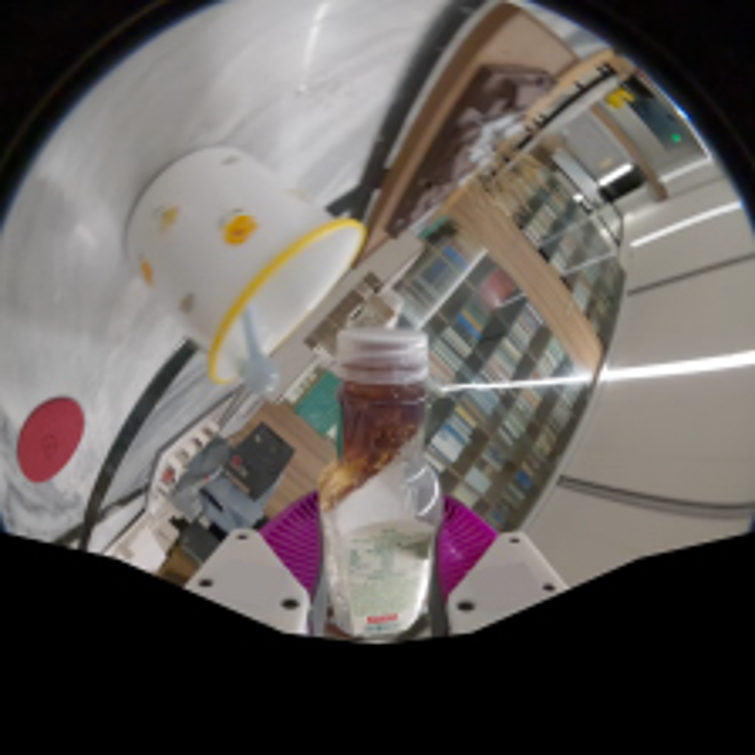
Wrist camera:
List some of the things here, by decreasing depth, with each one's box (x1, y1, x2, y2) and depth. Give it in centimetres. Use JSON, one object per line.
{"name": "bookshelf", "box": [489, 155, 624, 276], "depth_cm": 304.9}
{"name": "bookshelf", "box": [394, 195, 624, 533], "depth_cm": 246.2}
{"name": "white cup", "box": [128, 148, 367, 384], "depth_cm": 8.3}

